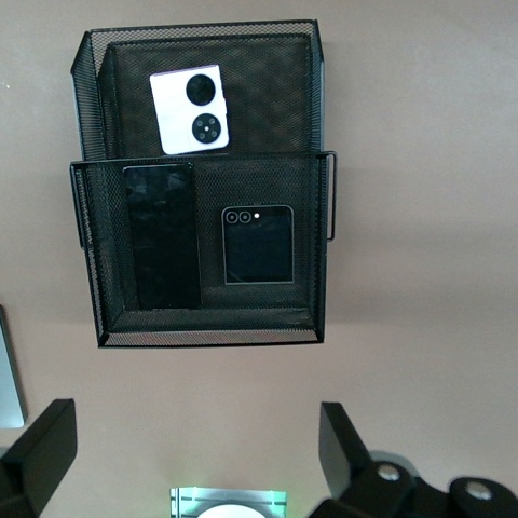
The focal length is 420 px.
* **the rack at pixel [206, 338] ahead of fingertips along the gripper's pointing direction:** 0.296 metres
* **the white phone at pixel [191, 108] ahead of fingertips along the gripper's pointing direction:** 0.336 metres
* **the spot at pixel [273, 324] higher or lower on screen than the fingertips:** higher
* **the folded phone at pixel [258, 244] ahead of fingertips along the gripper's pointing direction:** 0.272 metres
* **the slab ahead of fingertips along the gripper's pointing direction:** 0.285 metres
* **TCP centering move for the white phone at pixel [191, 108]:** left: 0.029 metres and up: 0.196 metres
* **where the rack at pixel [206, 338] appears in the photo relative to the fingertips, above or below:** above
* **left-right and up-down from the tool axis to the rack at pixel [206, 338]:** left: 0.012 metres and down: 0.061 metres
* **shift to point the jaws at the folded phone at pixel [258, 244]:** right: 0.043 metres and up: 0.045 metres
